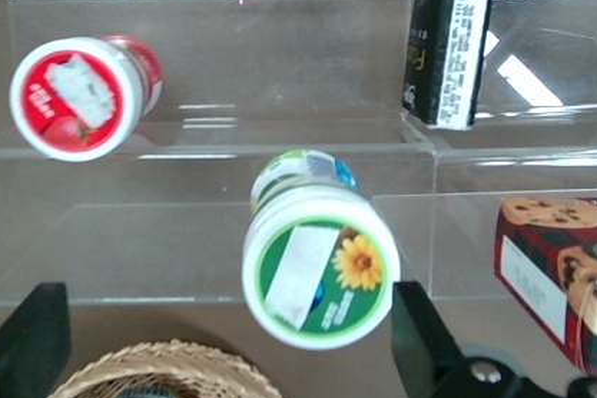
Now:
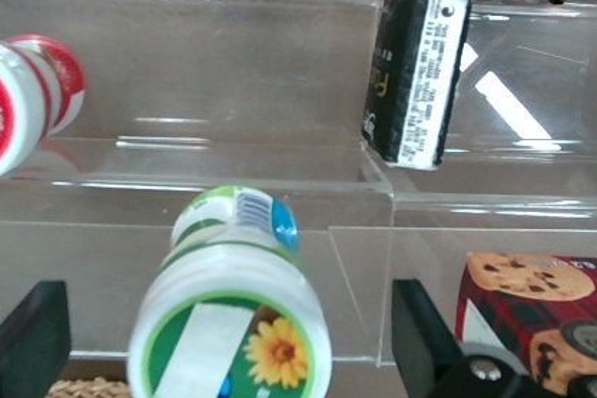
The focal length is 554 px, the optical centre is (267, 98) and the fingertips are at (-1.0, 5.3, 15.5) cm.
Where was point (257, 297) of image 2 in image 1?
[341, 220]
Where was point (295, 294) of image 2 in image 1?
[370, 216]
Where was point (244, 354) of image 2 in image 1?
[332, 265]
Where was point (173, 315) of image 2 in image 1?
[277, 237]
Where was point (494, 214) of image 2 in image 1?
[522, 164]
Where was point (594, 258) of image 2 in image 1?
out of view
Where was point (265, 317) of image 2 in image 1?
[348, 235]
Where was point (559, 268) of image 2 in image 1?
[580, 206]
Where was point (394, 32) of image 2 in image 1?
[427, 14]
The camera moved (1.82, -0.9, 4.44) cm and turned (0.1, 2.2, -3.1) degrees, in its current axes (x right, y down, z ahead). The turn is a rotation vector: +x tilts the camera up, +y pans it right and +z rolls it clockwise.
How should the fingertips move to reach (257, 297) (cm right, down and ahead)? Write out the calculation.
Same point in image 1: (341, 220)
Lens distortion: small
Corrected for the turn = (341, 220) rotated by (-0.1, -2.2, 3.1) degrees = (313, 224)
Parallax in y = 224 - 297 = -73 px
Pixels from centre = 224 - 98 = 126 px
Depth = (focal length * move down - pixels from centre * move ahead) / parallax = (554 * (-0.9) - 126 * 4.44) / (-73) = (-498.6 - 559.44) / (-73) = -1058.04 / (-73) = 14.5 cm
Right of the camera = (x - centre x) * depth / focal length = (257 - 267) * 14.5 / 554 = -0.3 cm
Down from the camera = (y - centre y) * depth / focal length = (297 - 98) * 14.5 / 554 = 5.2 cm
From the fingertips = (right, down, depth) - fingertips = (-0.3, 5.2, 14.5) - (-1.0, 5.3, 15.5) = (0.7, -0.1, -1.0) cm
Between the fingers? yes
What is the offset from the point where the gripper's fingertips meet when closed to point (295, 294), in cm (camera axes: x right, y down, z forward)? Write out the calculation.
Same point in image 1: (370, 216)
Lens distortion: small
Corrected for the turn = (370, 216) rotated by (-0.1, -2.2, 3.1) degrees = (342, 221)
Parallax in y = 221 - 294 = -73 px
Pixels from centre = 221 - 98 = 123 px
Depth = (focal length * move down - pixels from centre * move ahead) / parallax = (554 * (-0.9) - 123 * 4.44) / (-73) = (-498.6 - 546.12) / (-73) = -1044.72 / (-73) = 14.3 cm
Right of the camera = (x - centre x) * depth / focal length = (295 - 267) * 14.3 / 554 = 0.7 cm
Down from the camera = (y - centre y) * depth / focal length = (294 - 98) * 14.3 / 554 = 5.1 cm
From the fingertips = (right, down, depth) - fingertips = (0.7, 5.1, 14.3) - (-1.0, 5.3, 15.5) = (1.7, -0.2, -1.2) cm
Between the fingers? yes
